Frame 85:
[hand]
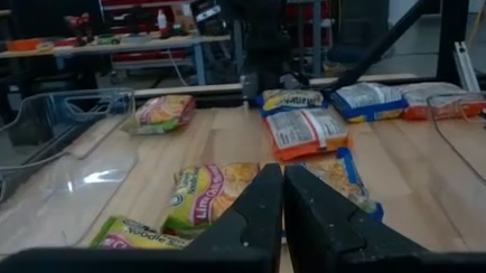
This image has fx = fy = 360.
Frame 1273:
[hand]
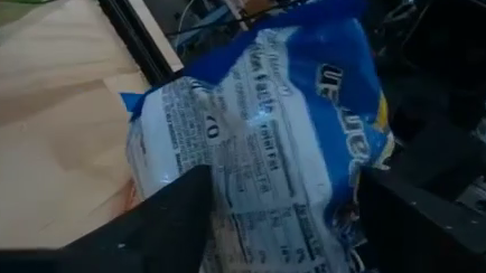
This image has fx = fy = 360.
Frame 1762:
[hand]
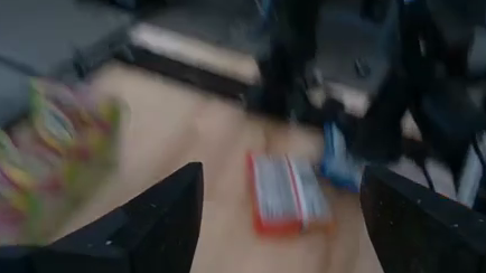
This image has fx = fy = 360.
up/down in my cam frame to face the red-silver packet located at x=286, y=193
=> down
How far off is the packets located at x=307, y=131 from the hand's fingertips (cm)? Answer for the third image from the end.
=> 43.3 cm
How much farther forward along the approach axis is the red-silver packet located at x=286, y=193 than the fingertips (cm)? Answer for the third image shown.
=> 37.5 cm
